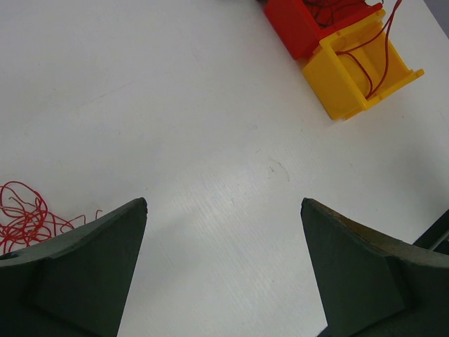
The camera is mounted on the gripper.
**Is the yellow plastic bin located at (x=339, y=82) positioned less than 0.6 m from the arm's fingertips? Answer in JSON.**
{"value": true}

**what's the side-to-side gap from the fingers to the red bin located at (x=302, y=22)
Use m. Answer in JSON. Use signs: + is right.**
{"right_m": 0.110}

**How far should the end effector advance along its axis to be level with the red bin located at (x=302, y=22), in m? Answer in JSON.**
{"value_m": 0.336}

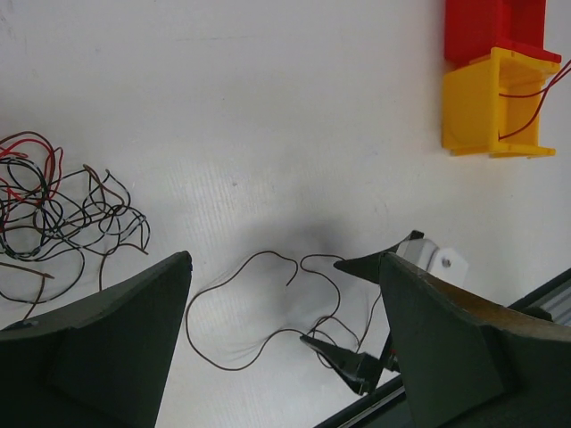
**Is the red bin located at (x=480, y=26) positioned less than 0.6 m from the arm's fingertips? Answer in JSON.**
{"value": true}

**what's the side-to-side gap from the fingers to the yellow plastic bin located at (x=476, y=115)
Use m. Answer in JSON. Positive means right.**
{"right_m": 0.233}

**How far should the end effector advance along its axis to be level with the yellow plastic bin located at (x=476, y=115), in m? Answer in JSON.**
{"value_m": 0.288}

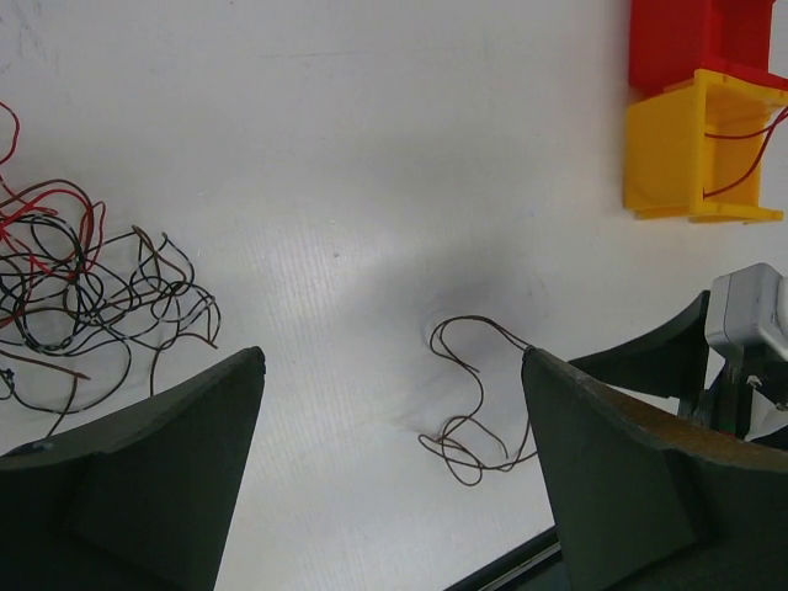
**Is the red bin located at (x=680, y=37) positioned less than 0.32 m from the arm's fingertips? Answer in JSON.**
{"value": false}

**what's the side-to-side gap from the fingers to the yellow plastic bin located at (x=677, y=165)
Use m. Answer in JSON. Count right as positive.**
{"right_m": 0.252}

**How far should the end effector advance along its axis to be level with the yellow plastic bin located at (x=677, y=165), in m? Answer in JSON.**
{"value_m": 0.285}

